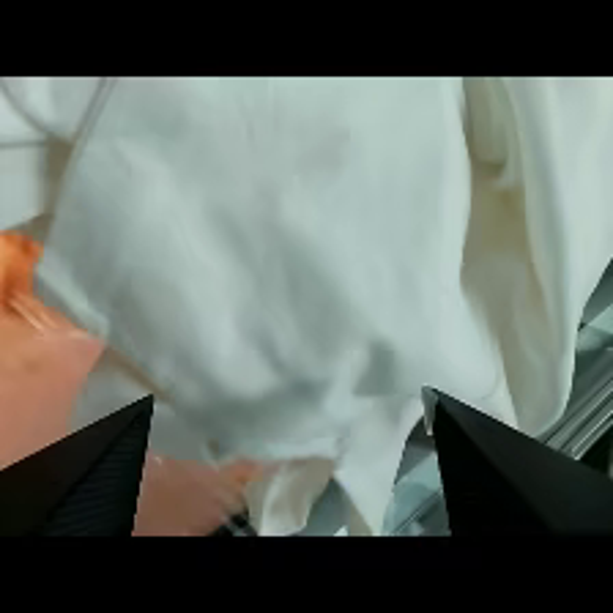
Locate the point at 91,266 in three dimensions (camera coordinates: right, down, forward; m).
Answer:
(-0.059, -0.015, 0.201)

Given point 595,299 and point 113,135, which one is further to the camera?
point 595,299

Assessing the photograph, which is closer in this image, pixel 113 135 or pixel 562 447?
pixel 113 135

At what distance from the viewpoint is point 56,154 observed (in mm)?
181

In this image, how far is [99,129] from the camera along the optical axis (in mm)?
188

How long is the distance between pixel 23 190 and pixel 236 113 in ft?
0.239

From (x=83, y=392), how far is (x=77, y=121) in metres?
0.084

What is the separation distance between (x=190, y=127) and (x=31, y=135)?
5.0cm

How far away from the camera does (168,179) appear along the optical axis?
0.681 feet

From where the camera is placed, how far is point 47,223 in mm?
187

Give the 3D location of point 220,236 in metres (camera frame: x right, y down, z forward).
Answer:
(-0.023, -0.028, 0.227)

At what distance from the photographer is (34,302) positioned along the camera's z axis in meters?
0.187

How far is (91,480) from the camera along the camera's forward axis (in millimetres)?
99

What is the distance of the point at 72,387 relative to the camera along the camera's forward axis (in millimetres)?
204

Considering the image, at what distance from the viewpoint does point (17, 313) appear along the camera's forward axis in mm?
186

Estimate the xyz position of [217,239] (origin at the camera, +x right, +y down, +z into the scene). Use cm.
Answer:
(-2.4, -2.7, 22.7)

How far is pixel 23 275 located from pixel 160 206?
4.8 cm

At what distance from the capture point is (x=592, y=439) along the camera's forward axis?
0.537 meters

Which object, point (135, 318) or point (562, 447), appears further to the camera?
point (562, 447)
